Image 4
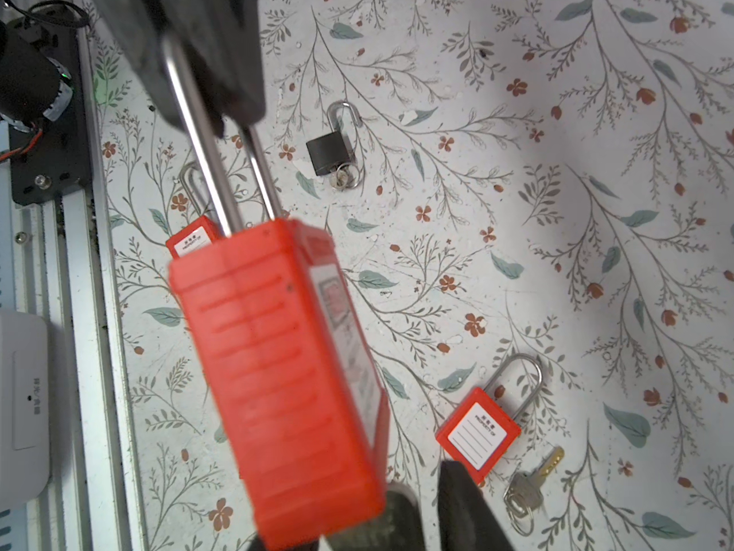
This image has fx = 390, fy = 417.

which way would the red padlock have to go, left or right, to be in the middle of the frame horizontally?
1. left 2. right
1

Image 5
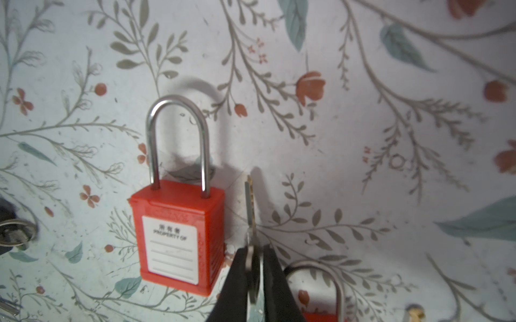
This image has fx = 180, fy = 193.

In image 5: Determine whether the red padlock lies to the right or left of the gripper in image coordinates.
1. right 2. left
2

